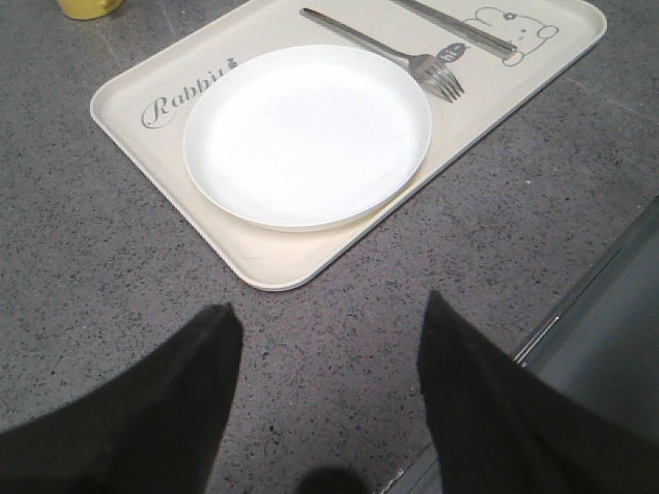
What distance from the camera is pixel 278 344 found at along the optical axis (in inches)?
12.07

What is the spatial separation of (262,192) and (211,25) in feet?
0.672

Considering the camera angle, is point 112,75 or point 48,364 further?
point 112,75

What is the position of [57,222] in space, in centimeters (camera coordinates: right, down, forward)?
(-19.9, -1.8, 37.4)

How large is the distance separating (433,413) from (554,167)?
0.293 meters

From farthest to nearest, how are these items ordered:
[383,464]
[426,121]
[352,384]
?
[426,121] → [352,384] → [383,464]

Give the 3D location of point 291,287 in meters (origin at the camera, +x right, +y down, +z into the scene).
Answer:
(-0.024, 0.025, 0.322)

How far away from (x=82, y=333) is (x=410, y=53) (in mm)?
334

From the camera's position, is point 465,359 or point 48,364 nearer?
point 465,359

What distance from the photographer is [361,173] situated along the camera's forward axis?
14.34 inches

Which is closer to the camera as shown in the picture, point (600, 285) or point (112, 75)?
point (600, 285)

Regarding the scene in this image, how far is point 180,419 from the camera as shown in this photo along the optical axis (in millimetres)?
87

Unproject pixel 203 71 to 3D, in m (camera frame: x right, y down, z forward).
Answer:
(-0.112, -0.156, 0.448)

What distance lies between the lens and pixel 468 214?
34.1 centimetres

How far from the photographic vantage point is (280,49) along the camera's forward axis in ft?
1.489

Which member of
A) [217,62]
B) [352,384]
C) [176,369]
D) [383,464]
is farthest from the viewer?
[217,62]

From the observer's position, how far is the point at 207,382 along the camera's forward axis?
0.099 meters

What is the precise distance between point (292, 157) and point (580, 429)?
0.326 metres

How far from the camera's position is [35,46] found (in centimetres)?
49.9

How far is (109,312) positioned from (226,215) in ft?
0.320

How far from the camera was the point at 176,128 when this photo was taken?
1.354 feet

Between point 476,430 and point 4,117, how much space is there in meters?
0.494

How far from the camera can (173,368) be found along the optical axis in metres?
0.086
